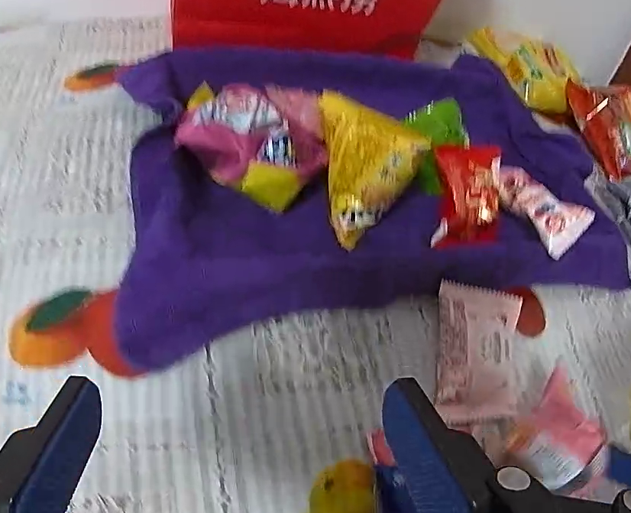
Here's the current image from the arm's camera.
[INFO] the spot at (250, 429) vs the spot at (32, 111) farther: The spot at (32, 111)
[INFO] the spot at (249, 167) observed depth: 24.8 cm
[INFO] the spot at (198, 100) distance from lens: 28.7 cm
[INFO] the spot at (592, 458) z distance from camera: 17.4 cm
